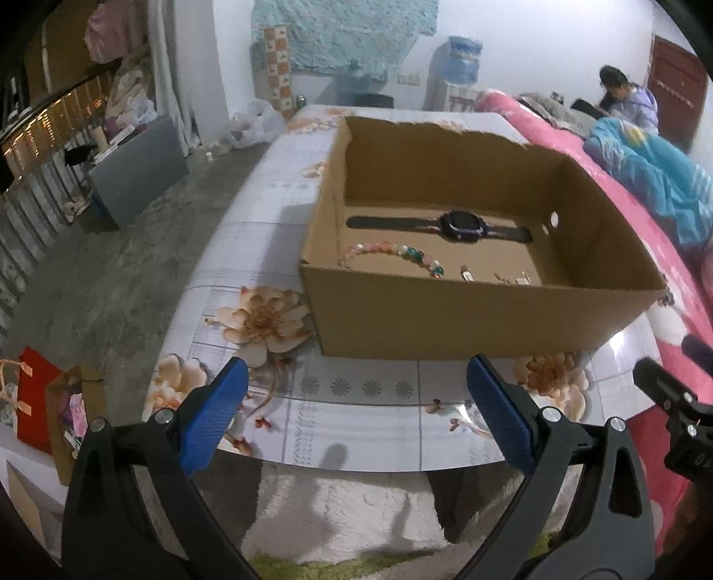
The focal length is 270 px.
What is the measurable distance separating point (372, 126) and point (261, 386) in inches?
10.79

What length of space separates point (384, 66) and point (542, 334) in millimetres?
2147

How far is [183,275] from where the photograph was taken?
2.860 ft

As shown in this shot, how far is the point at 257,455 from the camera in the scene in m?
0.163

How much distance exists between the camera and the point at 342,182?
0.928 ft

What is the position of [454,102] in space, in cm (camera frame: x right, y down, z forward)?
(68.4, -130.7, 156.3)

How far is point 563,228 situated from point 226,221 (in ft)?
1.457

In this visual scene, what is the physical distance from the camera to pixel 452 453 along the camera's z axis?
0.168m

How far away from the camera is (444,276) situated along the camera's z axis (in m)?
0.266

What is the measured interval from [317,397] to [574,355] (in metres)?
0.252

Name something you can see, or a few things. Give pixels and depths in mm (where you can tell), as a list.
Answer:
- dark watch [454, 223]: 294 mm
- open cardboard box [446, 321]: 155 mm
- pastel bead bracelet [396, 252]
- floral table [357, 414]: 188 mm

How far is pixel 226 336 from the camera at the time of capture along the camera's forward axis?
0.219 meters

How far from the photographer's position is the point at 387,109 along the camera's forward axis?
61.9 centimetres

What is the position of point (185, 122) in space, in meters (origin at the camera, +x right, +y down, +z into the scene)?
(-1.143, -1.060, 1.294)

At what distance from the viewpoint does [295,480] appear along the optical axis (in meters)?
0.182

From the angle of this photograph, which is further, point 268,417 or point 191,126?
point 191,126

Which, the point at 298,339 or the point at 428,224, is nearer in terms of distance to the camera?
the point at 298,339

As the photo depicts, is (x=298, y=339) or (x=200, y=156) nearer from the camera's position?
(x=298, y=339)
